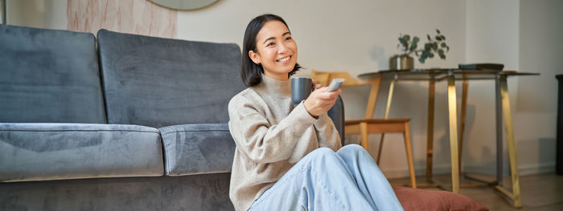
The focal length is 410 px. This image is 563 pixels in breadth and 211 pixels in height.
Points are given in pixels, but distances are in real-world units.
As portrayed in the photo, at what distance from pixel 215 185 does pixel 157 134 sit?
0.91 ft

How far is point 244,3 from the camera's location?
2.49 m

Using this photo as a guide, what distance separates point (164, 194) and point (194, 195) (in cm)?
10

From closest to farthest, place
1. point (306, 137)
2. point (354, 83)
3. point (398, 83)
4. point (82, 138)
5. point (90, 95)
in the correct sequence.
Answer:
point (306, 137) < point (82, 138) < point (90, 95) < point (354, 83) < point (398, 83)

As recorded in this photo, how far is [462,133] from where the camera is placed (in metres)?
2.96

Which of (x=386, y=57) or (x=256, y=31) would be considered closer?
(x=256, y=31)

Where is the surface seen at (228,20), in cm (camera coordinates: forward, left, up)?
(246, 32, 52)

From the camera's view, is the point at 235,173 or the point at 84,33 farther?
the point at 84,33

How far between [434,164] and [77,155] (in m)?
2.65

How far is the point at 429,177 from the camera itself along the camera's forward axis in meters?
2.88

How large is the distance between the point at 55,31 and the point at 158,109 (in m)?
0.54

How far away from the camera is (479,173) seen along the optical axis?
317cm

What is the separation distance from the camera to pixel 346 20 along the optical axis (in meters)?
2.79

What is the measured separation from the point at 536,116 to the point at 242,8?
2425mm

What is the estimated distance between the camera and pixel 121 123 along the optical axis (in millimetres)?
1718

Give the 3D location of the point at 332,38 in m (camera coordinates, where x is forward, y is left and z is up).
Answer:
(2.75, -0.35, 0.45)

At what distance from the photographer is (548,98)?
3.18 m

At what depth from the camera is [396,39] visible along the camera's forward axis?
2.97 metres

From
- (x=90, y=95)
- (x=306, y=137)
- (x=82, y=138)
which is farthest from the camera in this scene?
(x=90, y=95)

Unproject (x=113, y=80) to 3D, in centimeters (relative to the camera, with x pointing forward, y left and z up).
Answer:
(177, 73, 11)

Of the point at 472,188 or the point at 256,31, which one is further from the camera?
the point at 472,188

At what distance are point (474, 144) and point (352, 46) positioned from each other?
1325mm

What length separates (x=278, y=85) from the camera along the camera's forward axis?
1187mm
